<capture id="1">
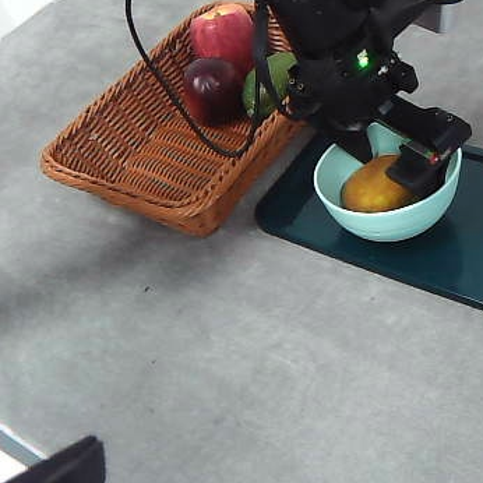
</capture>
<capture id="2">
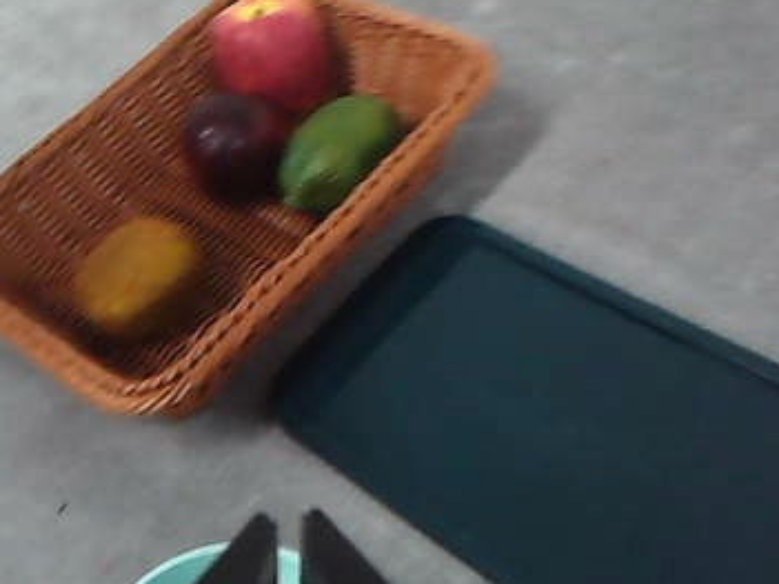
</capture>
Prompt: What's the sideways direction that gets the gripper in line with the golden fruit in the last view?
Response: left

